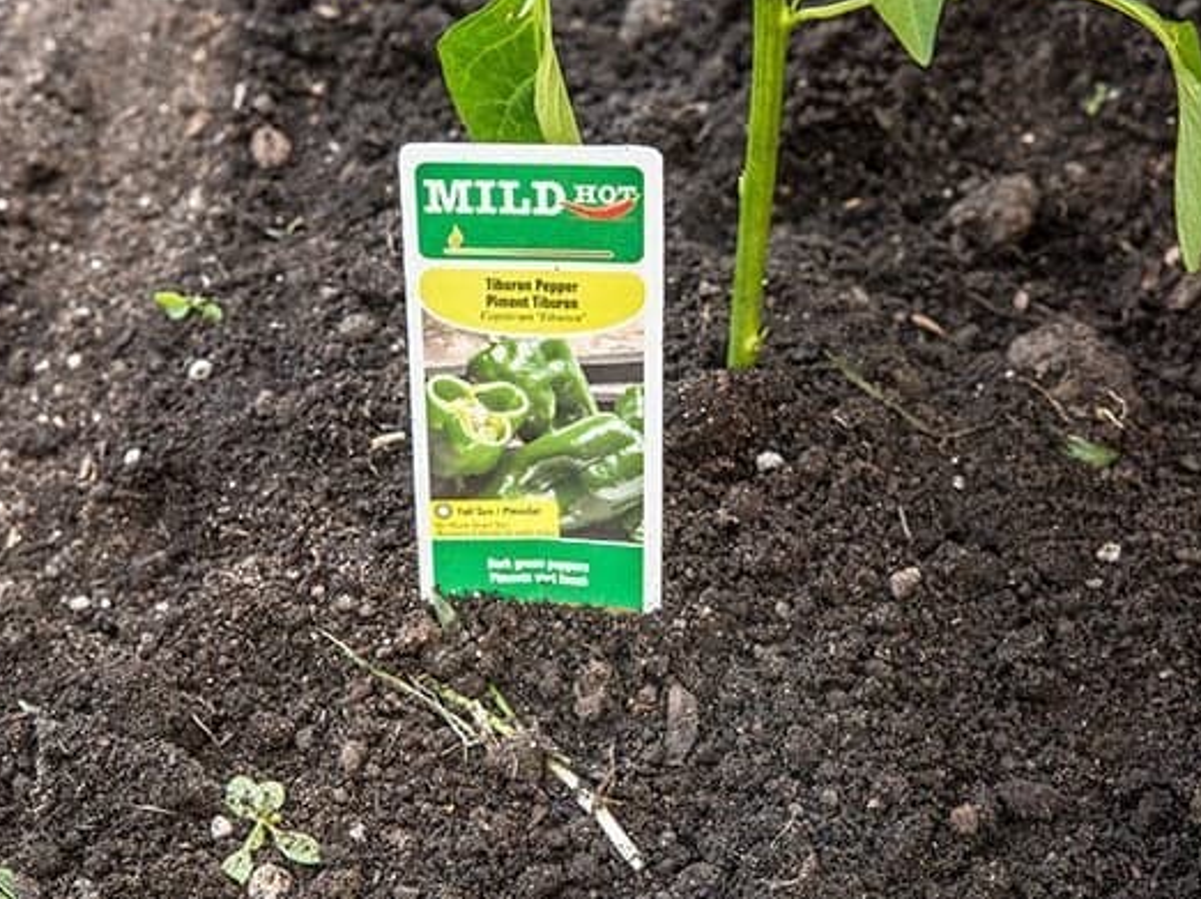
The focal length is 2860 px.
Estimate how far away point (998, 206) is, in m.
0.676
